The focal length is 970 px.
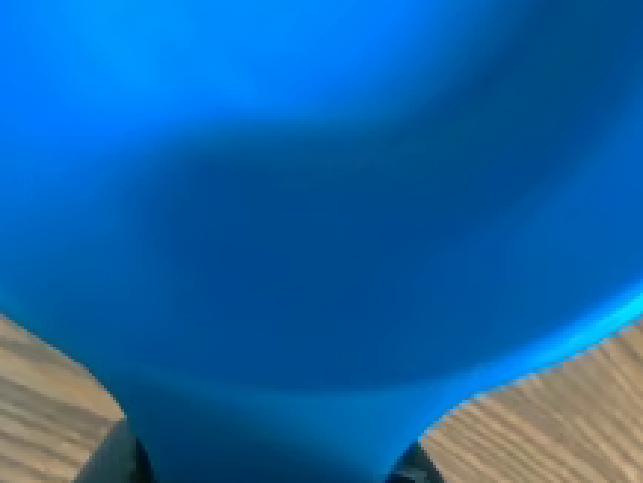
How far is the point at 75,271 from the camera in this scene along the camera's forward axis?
0.085 meters

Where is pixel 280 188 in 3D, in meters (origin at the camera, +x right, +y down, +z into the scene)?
(-0.005, -0.006, 0.109)

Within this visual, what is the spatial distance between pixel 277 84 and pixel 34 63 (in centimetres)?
2.8

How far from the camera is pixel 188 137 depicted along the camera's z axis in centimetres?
10.9

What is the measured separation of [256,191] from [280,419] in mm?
36

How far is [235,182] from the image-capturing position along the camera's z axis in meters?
0.108

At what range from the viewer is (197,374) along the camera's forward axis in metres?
0.078

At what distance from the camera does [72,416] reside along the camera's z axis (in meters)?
0.318

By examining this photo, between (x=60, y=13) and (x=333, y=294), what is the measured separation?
0.141ft

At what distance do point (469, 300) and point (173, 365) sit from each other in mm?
27

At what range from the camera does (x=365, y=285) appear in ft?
0.313

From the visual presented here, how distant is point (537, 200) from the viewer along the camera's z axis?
0.303 ft

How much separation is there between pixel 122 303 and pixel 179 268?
1.1 cm

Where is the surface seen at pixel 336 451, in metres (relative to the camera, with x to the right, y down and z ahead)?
(0.001, 0.017, 0.079)

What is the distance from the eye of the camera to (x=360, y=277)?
97 mm

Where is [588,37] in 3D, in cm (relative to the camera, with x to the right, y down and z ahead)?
(2.7, -2.1, 9.7)

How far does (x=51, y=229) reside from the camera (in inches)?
3.47
